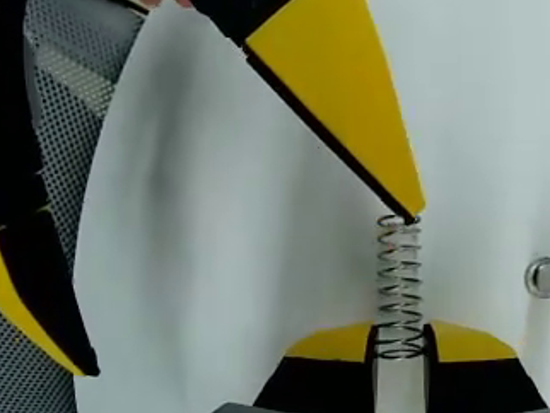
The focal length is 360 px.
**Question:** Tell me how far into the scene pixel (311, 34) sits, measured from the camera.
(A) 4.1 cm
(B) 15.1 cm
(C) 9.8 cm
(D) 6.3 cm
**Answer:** D

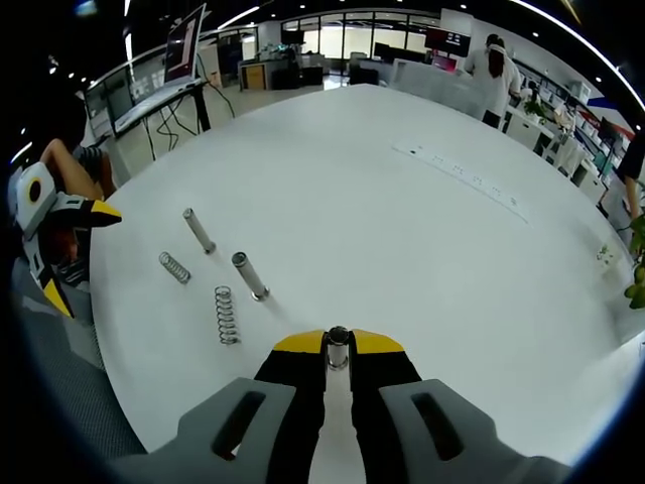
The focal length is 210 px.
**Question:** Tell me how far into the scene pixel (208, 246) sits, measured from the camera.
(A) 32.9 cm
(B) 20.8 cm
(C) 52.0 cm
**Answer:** B

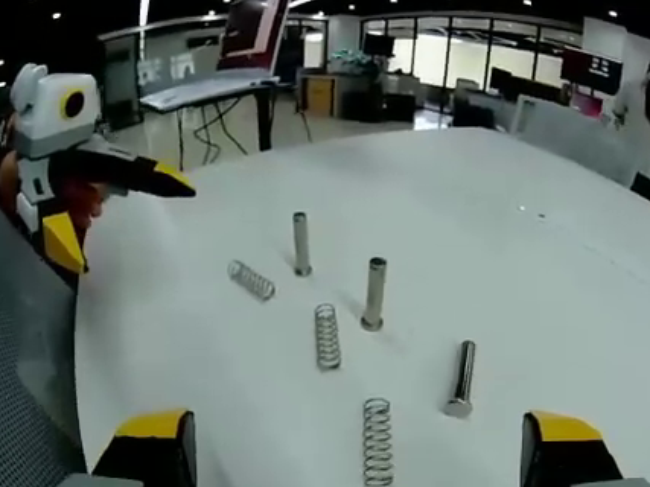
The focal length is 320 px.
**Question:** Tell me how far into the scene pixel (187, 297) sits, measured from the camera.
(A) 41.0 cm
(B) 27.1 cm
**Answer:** B

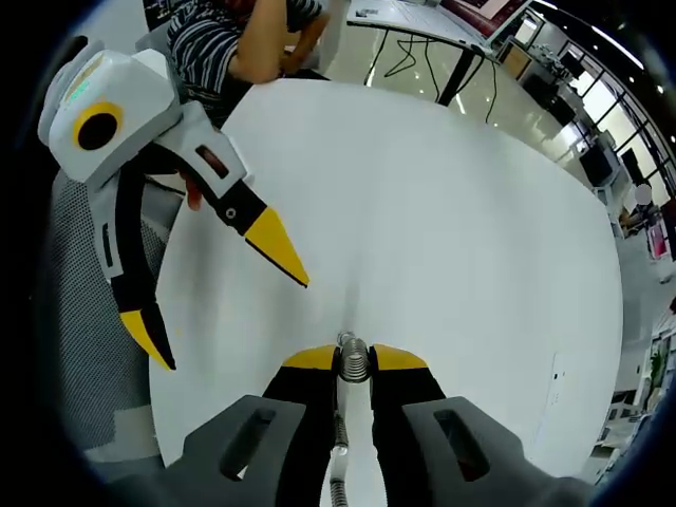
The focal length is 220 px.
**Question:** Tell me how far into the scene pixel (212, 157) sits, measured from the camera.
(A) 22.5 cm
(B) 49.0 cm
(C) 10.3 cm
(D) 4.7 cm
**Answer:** C

